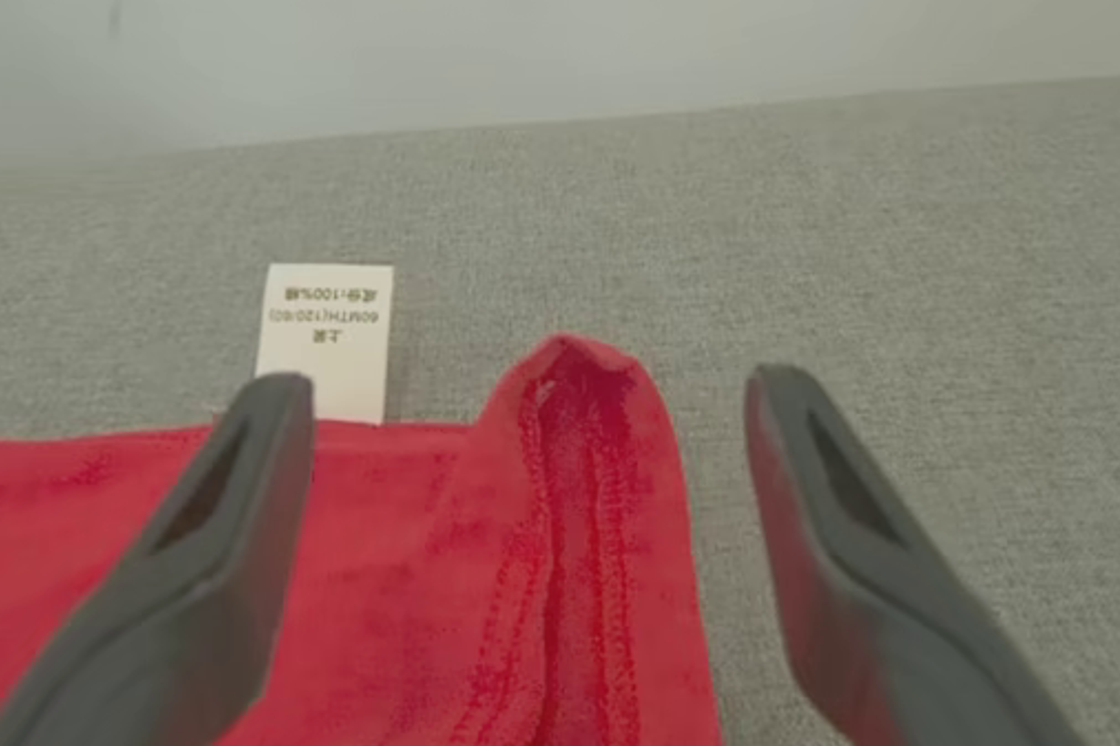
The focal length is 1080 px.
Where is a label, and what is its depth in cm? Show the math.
Position in the image: (326, 297)
Edges: (259, 336), (387, 345)
Apparent size = √((387 - 259)² + (345 - 336)²) = 128 px
Actual size ≈ 2.5 cm
Depth = focal length · actual size / apparent size = 1080 · 2.5 / 128 = 21.1 cm
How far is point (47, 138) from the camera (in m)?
0.500
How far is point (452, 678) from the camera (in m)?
0.151
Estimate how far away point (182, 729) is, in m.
0.077
